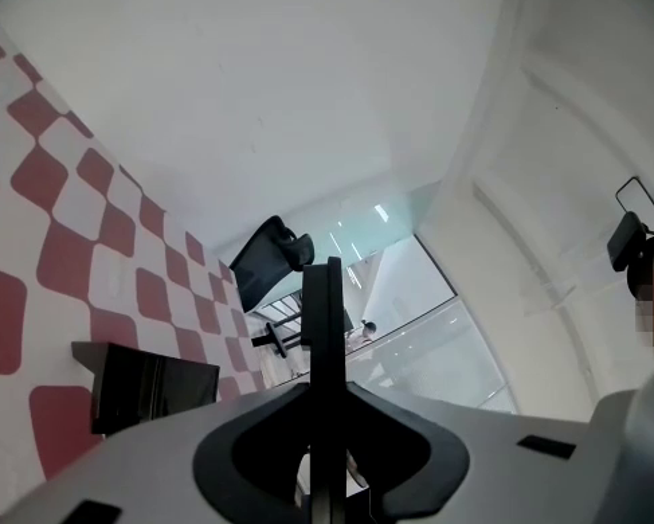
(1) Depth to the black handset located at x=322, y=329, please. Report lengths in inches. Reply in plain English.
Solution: It's 4.2 inches away.
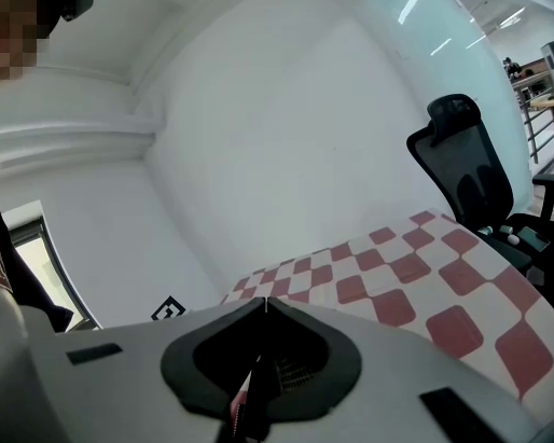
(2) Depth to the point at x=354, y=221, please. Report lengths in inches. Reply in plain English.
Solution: It's 42.1 inches away.
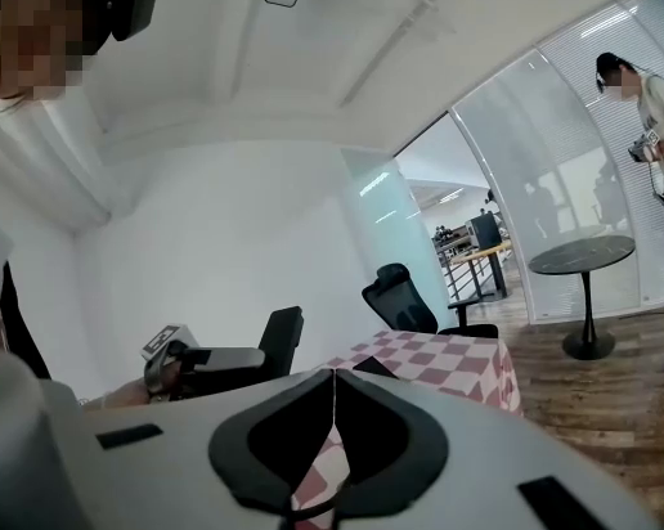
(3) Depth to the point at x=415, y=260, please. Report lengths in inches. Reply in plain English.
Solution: It's 80.9 inches away.
